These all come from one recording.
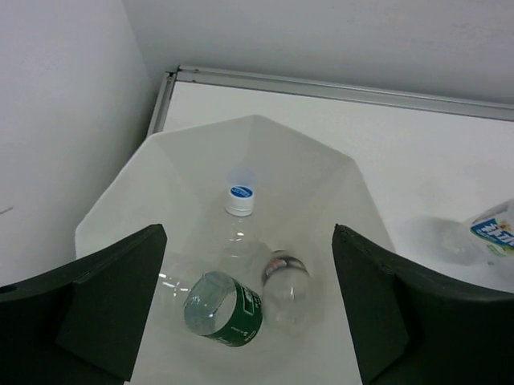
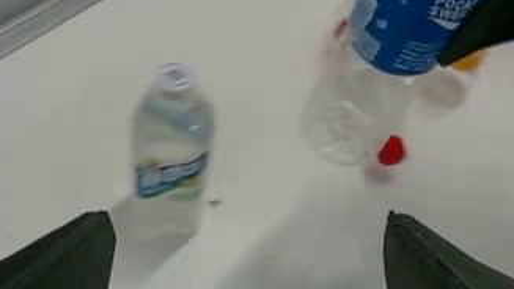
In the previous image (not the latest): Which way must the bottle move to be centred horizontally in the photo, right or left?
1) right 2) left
2
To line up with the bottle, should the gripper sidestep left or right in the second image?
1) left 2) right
1
